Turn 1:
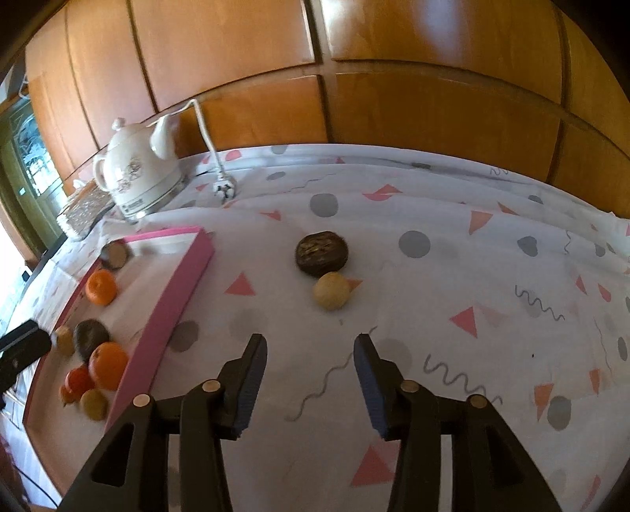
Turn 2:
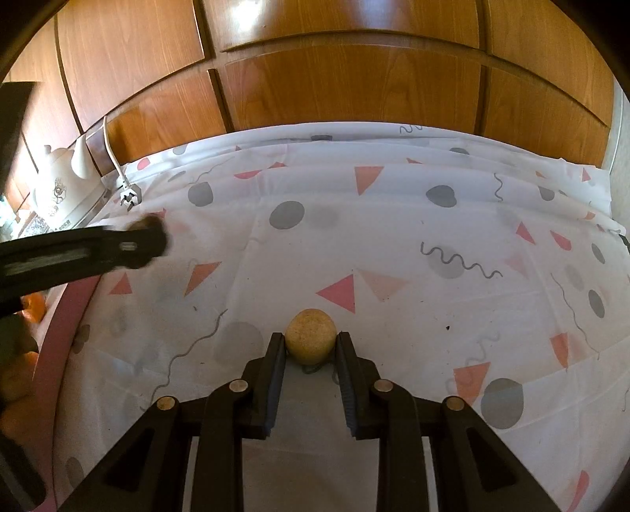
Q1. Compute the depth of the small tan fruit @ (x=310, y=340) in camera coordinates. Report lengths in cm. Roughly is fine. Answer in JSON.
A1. {"value_cm": 11}

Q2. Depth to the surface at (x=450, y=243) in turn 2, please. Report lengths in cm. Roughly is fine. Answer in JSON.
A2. {"value_cm": 16}

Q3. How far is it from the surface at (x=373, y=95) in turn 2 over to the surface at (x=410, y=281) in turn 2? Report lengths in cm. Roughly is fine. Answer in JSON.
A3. {"value_cm": 27}

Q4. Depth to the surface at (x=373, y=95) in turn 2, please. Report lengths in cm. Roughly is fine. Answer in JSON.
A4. {"value_cm": 25}

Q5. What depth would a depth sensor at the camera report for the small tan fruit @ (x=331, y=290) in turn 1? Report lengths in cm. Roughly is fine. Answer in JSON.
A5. {"value_cm": 17}

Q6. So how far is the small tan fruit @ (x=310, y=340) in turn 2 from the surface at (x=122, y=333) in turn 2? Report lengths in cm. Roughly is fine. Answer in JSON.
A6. {"value_cm": 14}

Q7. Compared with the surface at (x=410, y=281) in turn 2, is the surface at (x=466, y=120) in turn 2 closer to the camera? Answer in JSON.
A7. {"value": false}

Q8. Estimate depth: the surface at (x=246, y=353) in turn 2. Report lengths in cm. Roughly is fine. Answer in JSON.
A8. {"value_cm": 13}

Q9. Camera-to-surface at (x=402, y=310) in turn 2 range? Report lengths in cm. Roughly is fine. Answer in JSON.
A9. {"value_cm": 13}

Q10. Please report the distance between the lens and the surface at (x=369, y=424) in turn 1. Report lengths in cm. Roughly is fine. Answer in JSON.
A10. {"value_cm": 12}

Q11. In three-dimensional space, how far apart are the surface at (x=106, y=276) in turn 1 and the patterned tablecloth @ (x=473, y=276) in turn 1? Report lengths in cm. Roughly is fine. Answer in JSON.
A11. {"value_cm": 37}

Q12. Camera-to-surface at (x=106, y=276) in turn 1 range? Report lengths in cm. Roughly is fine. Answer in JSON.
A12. {"value_cm": 20}

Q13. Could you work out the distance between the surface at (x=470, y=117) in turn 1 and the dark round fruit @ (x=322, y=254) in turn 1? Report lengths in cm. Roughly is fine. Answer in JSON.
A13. {"value_cm": 30}

